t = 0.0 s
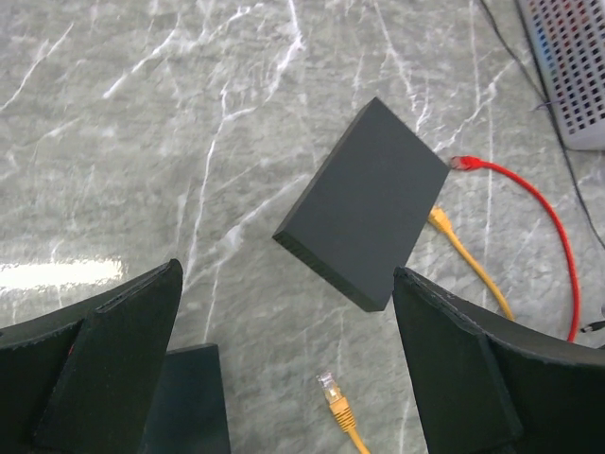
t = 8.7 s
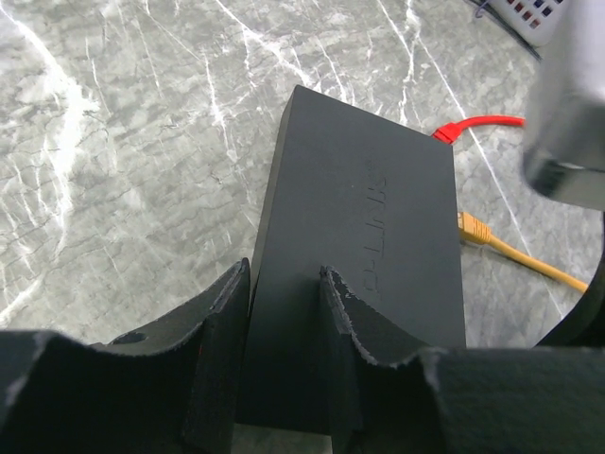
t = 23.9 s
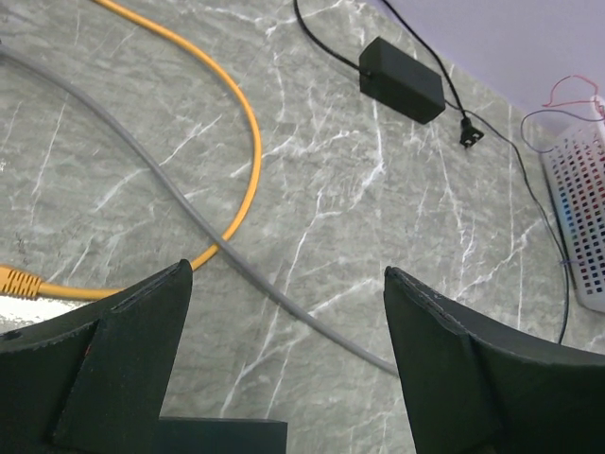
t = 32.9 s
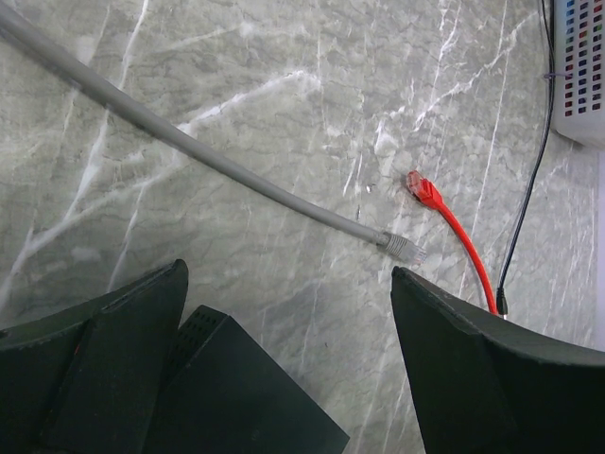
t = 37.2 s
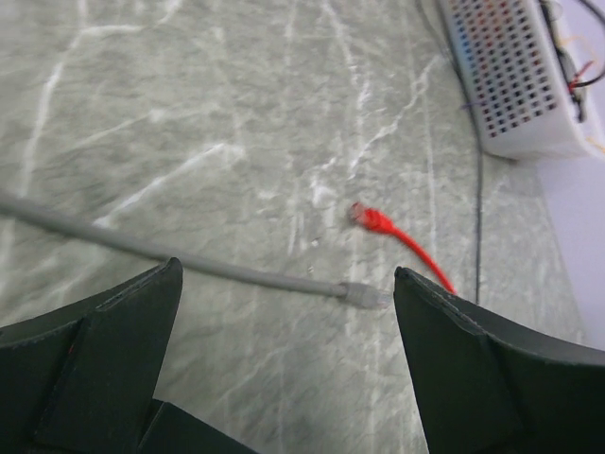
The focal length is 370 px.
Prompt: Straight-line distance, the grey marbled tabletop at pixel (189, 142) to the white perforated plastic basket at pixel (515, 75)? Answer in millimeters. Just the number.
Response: 411

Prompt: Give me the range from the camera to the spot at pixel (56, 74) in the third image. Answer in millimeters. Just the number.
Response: 253

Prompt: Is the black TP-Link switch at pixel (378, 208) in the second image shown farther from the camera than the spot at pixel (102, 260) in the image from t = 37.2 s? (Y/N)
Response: Y

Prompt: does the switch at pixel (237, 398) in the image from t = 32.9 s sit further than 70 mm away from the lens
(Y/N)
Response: Y

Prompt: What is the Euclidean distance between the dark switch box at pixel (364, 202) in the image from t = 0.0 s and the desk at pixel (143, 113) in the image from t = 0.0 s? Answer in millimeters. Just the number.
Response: 177

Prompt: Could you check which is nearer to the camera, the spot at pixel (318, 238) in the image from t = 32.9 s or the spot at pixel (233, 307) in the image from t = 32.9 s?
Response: spot at pixel (233, 307) in the image from t = 32.9 s

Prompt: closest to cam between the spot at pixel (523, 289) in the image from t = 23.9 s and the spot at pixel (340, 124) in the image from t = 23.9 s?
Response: spot at pixel (340, 124) in the image from t = 23.9 s

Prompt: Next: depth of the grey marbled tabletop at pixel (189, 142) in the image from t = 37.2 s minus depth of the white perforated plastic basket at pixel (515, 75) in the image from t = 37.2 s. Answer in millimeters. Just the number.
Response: -241

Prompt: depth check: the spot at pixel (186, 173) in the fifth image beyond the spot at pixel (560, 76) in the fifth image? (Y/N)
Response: N

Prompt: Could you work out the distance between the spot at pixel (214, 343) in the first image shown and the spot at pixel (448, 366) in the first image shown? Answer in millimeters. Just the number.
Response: 173

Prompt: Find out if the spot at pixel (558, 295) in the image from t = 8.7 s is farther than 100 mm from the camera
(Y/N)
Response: Y

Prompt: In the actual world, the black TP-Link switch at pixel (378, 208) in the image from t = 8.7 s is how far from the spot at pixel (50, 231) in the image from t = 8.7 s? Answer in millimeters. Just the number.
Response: 142

